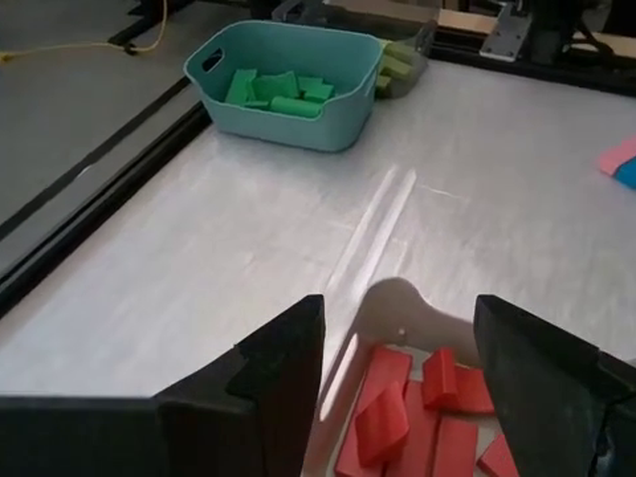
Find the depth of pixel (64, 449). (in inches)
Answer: 1.5 inches
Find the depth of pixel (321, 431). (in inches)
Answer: 10.0 inches
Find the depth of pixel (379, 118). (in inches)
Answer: 21.8 inches
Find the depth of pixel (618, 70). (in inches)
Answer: 22.6 inches
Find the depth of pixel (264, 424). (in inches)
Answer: 2.4 inches
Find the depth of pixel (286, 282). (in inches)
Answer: 15.4 inches
